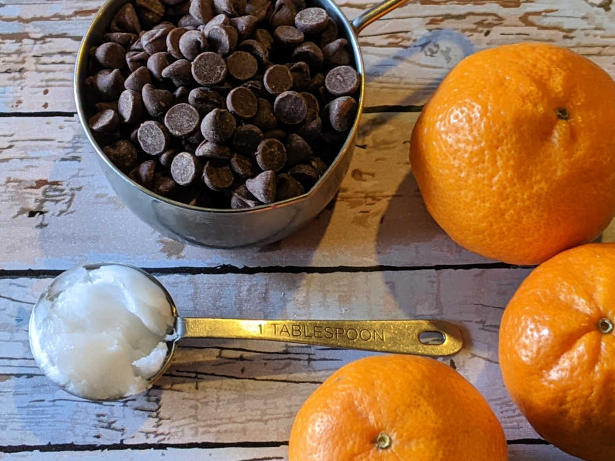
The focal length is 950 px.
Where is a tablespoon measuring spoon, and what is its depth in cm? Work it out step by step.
Location: (148, 328)
Edges: (28, 331), (462, 340)
Size in pixels = √((462 − 28)² + (340 − 331)²) = 434 px
Real size ≈ 12.7 cm
Distance = focal length × real size / size in pixels = 950 × 12.7 / 434 = 27.8 cm
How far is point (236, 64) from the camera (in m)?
0.273
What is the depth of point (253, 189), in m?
0.264
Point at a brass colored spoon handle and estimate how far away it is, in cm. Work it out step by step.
Location: (332, 334)
Edges: (180, 327), (460, 339)
Size in pixels = √((460 − 180)² + (339 − 327)²) = 280 px
Real size ≈ 8.3 cm
Distance = focal length × real size / size in pixels = 950 × 8.3 / 280 = 28.2 cm
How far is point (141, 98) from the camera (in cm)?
27.3
